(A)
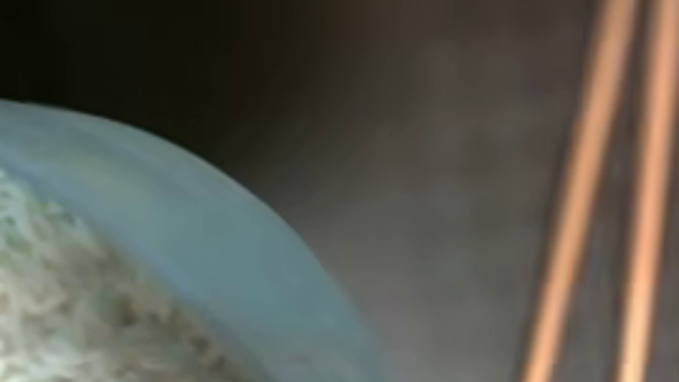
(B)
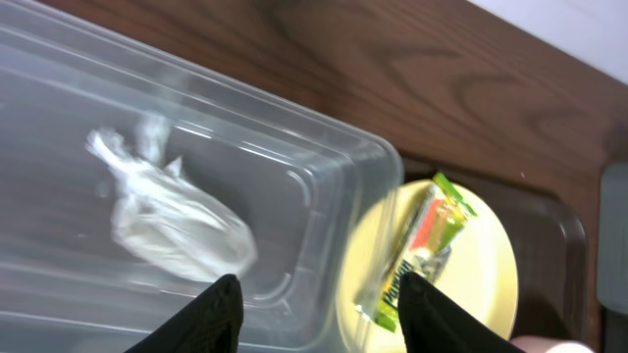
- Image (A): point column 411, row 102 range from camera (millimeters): 215
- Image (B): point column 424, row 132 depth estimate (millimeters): 307
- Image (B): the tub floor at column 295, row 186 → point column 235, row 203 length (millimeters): 50
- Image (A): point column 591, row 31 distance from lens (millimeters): 213
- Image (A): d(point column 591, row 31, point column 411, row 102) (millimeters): 50
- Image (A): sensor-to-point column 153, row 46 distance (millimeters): 210
